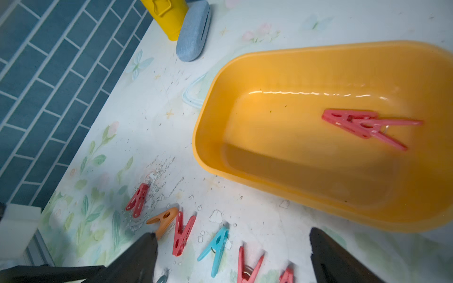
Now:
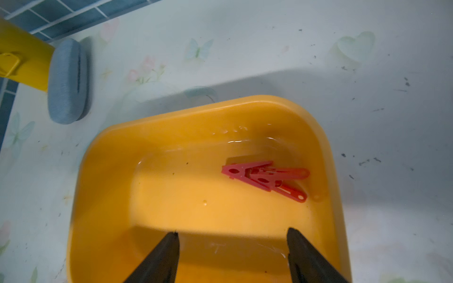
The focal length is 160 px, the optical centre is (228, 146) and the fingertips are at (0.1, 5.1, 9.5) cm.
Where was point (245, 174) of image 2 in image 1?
[347, 118]
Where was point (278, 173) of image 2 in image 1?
[384, 121]
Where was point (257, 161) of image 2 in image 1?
[362, 110]
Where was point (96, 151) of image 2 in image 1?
[226, 72]
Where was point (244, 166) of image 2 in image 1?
[348, 113]
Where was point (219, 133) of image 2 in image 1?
[327, 84]
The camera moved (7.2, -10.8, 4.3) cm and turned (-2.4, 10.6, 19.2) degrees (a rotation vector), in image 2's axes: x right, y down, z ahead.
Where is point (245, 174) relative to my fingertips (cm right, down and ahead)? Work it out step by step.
In image 1: (347, 118)
Lens distortion: small
With the camera's turn undone = (347, 118) rotated by (2.4, -10.6, -19.2) degrees = (293, 85)
Parallax in y = 85 - 174 = -89 px
Pixels from centre = 85 - 146 = -61 px
Depth = (focal length × move down - pixels from centre × move ahead) / parallax = (160 × (-10.8) - (-61) × 4.3) / (-89) = (-1728 - (-262.3)) / (-89) = -1465.7 / (-89) = 16.5 cm
Right of the camera ≈ 1.7 cm
Down from the camera ≈ 2.7 cm
Offset = (right, down, depth) - fingertips = (1.7, 2.7, 16.5) - (0.1, 5.1, 9.5) = (1.6, -2.4, 7.0) cm
Between the fingers? no
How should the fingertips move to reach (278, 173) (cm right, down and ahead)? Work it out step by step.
In image 1: (384, 121)
Lens distortion: small
With the camera's turn undone = (384, 121) rotated by (2.4, -10.6, -19.2) degrees = (322, 79)
Parallax in y = 79 - 173 = -94 px
Pixels from centre = 79 - 146 = -67 px
Depth = (focal length × move down - pixels from centre × move ahead) / parallax = (160 × (-10.8) - (-67) × 4.3) / (-94) = (-1728 - (-288.1)) / (-94) = -1439.9 / (-94) = 15.3 cm
Right of the camera ≈ 4.8 cm
Down from the camera ≈ 2.4 cm
Offset = (right, down, depth) - fingertips = (4.8, 2.4, 15.3) - (0.1, 5.1, 9.5) = (4.7, -2.7, 5.8) cm
Between the fingers? no
